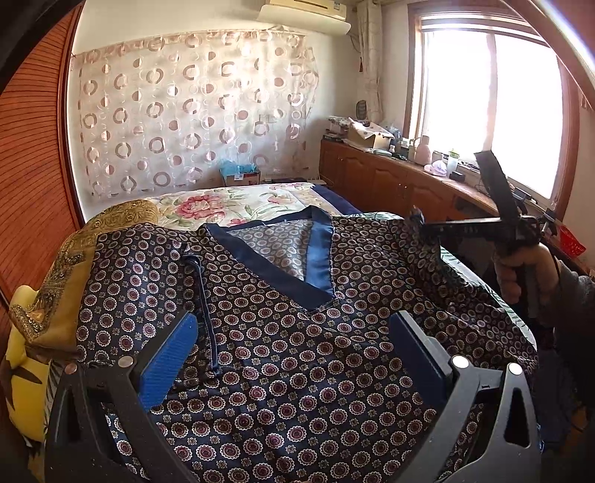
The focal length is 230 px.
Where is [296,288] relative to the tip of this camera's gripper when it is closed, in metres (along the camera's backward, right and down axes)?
(-0.148, 0.005, 0.012)

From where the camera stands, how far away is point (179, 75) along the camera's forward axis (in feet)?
4.155

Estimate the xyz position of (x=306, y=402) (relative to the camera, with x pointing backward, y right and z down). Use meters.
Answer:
(-0.163, 0.012, 0.129)

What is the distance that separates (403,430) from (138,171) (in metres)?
2.146

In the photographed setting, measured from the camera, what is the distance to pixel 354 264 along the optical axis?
319 millimetres

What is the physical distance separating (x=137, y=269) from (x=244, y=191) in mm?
1145

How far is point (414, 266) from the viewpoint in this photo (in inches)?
12.07

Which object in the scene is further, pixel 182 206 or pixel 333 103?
pixel 333 103

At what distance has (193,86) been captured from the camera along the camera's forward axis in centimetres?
137.4

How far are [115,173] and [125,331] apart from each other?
200.3 cm

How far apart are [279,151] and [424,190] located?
51.59 inches

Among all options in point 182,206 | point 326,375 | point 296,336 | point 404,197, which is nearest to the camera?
point 326,375

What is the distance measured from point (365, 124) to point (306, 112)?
55.5cm

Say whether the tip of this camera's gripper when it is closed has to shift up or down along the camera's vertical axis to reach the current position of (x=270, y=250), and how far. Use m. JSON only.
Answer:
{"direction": "up", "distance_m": 0.033}

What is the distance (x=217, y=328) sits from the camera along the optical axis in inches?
8.71

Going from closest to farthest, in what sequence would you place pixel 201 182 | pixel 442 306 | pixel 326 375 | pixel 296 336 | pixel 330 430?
pixel 330 430 → pixel 326 375 → pixel 296 336 → pixel 442 306 → pixel 201 182

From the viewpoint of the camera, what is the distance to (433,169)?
3.811ft

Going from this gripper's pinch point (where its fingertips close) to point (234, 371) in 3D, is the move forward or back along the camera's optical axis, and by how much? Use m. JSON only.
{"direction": "forward", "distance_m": 0.053}

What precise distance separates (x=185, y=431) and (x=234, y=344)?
101mm

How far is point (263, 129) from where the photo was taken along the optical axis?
1811mm

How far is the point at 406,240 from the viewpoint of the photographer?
348 mm

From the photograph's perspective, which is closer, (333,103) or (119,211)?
(119,211)

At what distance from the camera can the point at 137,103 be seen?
1.238m

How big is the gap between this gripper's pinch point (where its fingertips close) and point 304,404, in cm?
10.1

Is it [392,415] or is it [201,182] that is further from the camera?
[201,182]

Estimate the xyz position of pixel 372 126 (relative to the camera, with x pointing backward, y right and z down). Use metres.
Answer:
(-1.694, 0.693, -1.062)

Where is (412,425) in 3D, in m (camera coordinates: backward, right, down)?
(-0.136, 0.106, 0.154)
